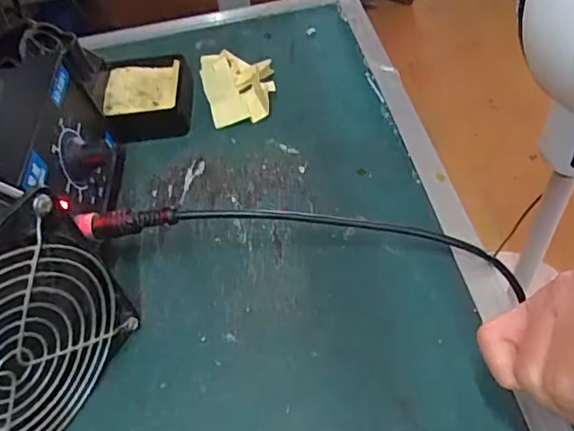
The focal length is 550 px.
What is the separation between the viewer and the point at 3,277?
0.229m

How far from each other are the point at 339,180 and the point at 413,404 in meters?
0.159

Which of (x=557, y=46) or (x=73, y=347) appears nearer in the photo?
(x=73, y=347)

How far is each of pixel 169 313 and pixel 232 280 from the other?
0.041 meters

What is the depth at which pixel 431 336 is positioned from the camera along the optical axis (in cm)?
29.3

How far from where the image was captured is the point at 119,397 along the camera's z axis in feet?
0.961

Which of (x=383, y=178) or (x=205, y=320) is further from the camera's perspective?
(x=383, y=178)

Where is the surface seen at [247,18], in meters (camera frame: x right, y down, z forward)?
(-0.035, -0.180, 0.504)

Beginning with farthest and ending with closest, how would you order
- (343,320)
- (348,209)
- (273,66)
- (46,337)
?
(273,66)
(348,209)
(343,320)
(46,337)

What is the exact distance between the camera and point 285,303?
0.318 meters

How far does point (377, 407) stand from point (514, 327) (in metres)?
0.082

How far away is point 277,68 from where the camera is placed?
444 millimetres

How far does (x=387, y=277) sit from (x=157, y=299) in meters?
0.136

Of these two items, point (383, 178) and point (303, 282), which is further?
point (383, 178)

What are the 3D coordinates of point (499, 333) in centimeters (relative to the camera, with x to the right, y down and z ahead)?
(9.3, 5.2, 23.4)

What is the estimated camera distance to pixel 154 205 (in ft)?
1.257

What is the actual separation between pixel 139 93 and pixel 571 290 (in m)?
0.333

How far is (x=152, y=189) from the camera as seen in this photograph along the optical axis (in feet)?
1.270

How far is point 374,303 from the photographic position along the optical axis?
311 mm

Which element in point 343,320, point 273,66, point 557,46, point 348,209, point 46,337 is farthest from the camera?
point 557,46

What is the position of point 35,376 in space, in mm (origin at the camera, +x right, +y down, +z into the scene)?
(-114, 73, 258)

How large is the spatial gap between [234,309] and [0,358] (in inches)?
4.78

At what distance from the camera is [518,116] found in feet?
4.851
